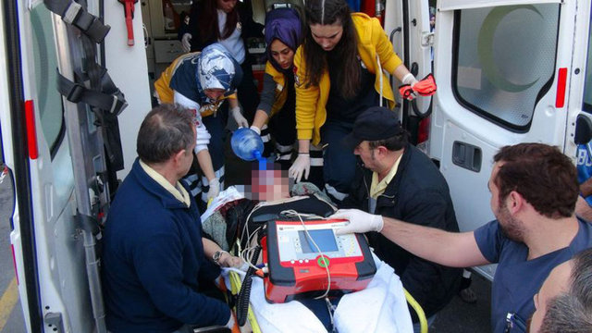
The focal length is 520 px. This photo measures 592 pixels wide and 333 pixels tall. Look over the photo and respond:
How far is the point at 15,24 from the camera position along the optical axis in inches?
56.3

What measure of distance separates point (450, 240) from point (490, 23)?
3.80 feet

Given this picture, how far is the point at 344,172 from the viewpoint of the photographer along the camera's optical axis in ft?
9.91

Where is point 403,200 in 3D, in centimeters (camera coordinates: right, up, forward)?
(47, -15, 226)

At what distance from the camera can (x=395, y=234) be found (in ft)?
7.12

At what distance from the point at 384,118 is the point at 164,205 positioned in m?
1.05

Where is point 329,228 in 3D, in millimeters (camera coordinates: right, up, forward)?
(129, -239, 2004)

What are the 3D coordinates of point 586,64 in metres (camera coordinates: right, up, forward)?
(1.19, 0.42, 2.15)

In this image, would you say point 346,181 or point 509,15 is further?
point 346,181

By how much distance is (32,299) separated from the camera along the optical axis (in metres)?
1.58

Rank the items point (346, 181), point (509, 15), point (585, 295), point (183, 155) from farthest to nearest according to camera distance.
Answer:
1. point (346, 181)
2. point (509, 15)
3. point (183, 155)
4. point (585, 295)

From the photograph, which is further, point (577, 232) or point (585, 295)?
point (577, 232)

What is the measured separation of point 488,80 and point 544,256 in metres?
1.28

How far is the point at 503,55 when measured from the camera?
2.54m

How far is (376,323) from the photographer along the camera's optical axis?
1.71 metres

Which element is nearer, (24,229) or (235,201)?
(24,229)

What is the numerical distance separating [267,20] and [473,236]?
69.9 inches

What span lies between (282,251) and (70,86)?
87 centimetres

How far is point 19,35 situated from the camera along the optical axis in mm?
1446

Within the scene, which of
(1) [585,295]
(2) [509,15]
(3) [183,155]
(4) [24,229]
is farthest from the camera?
(2) [509,15]

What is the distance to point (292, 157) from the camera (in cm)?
378

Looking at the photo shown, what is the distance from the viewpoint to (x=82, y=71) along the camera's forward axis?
167 centimetres

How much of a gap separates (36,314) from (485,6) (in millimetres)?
2255
